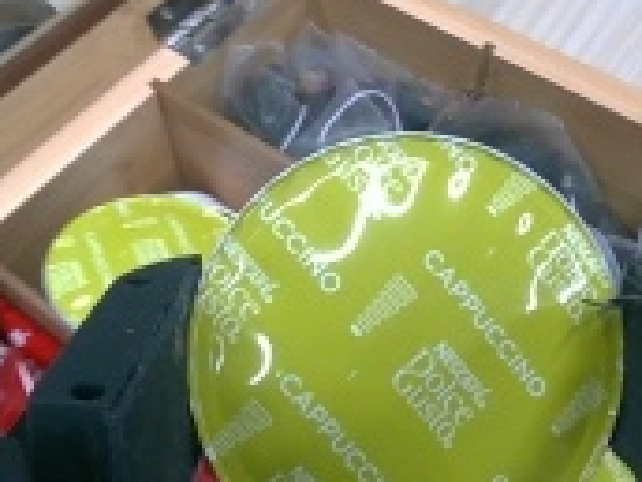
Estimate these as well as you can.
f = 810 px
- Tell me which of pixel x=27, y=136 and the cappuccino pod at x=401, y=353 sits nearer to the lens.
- the cappuccino pod at x=401, y=353
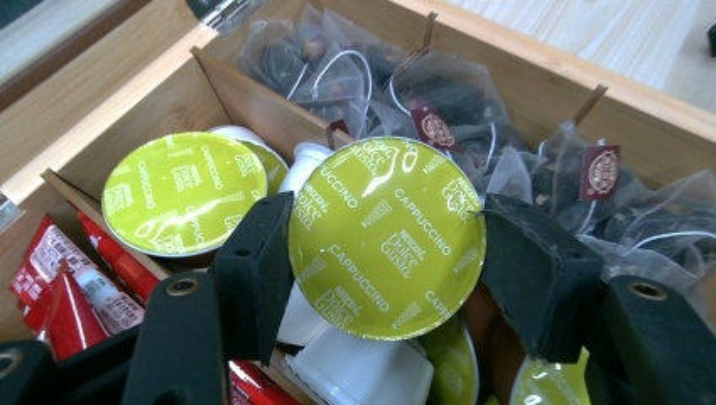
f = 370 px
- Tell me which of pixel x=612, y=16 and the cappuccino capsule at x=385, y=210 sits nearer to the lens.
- the cappuccino capsule at x=385, y=210
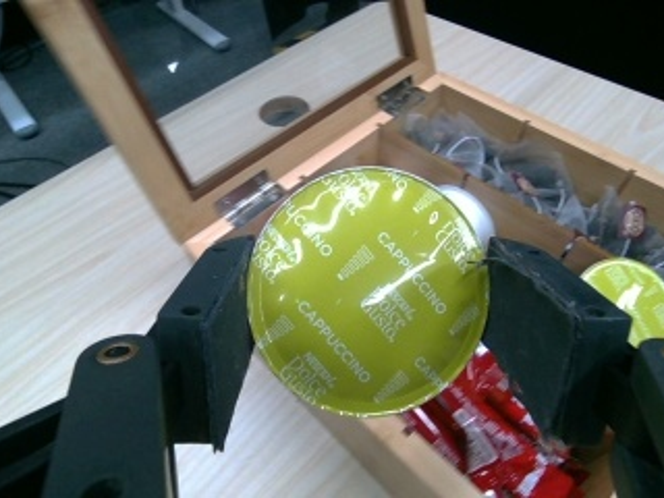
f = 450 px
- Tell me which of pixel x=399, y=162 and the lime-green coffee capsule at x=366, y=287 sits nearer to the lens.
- the lime-green coffee capsule at x=366, y=287
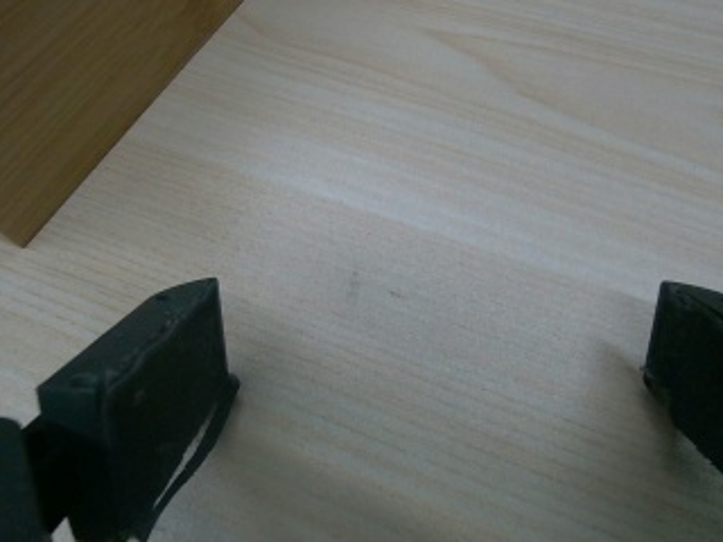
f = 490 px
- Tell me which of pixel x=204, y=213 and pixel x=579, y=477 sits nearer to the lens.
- pixel x=579, y=477
